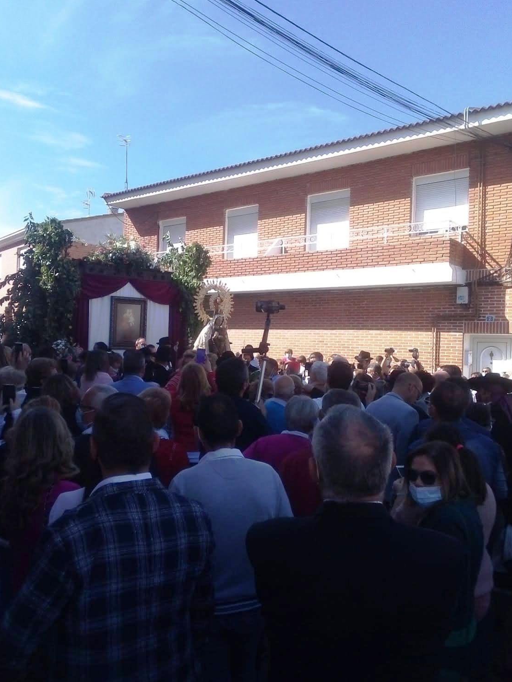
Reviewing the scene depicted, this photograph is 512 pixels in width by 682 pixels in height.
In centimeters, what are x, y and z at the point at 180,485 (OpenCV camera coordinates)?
(-33, 62, 273)

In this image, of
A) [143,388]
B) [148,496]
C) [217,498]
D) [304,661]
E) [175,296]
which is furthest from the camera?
[175,296]

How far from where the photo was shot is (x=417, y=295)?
1441 centimetres

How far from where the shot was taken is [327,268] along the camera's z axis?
15.2 metres

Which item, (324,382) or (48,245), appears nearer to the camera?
(324,382)

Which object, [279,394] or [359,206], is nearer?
[279,394]

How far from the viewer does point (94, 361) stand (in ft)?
18.6

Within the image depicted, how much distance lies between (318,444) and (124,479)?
0.67 m

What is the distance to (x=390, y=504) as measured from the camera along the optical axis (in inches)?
173

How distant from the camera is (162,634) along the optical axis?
6.73 feet

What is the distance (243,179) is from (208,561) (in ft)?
52.1

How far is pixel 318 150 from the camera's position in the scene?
1532cm

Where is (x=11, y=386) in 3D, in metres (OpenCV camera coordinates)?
(-1.61, 0.30, 4.19)

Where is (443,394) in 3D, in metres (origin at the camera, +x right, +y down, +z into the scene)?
(1.22, 0.35, 4.13)

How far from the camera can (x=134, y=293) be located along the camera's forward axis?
12.1m

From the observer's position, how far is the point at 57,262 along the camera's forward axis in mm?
10535

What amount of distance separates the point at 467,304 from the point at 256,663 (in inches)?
476

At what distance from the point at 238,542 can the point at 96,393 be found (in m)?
1.70

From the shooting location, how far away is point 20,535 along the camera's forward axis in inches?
105

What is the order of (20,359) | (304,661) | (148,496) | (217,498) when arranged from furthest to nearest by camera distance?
(20,359), (217,498), (148,496), (304,661)

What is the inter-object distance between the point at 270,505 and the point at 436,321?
1211 centimetres

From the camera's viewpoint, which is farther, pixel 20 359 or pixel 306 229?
pixel 306 229

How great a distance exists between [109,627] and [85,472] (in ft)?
4.66
